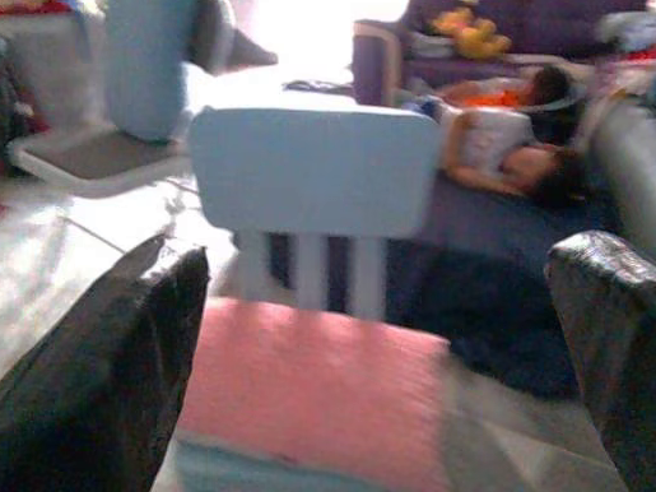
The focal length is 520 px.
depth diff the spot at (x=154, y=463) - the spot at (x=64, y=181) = -0.935 m.
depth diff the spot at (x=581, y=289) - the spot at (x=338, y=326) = -0.640 m.
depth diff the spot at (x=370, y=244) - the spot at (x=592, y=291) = 0.679 m.
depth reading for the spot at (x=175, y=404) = 0.087 m.
